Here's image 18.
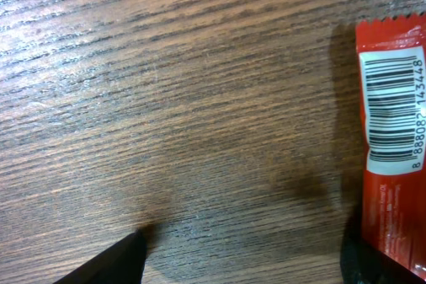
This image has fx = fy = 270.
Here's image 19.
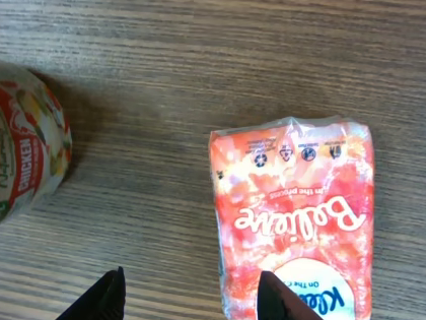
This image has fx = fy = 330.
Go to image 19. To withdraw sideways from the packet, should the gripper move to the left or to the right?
left
